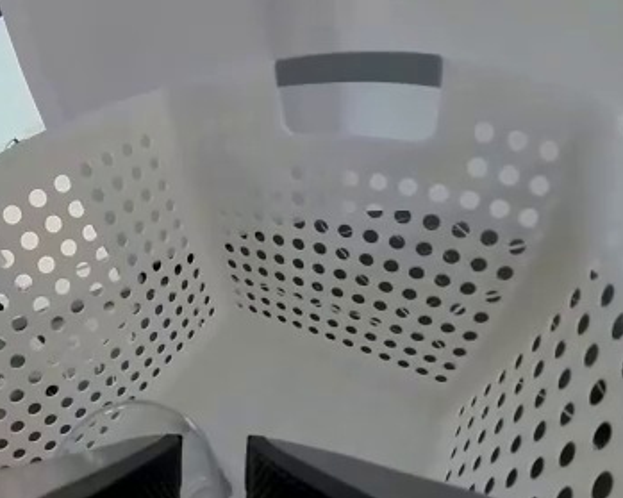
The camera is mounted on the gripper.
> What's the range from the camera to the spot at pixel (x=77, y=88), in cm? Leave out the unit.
79.0
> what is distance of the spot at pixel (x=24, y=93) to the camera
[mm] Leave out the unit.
854
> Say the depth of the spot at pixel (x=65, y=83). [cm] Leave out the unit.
74.9
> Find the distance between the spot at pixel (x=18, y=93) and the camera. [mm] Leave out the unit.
835
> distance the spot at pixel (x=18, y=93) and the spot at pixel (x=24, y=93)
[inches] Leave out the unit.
1.3
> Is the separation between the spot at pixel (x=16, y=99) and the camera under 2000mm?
Yep.
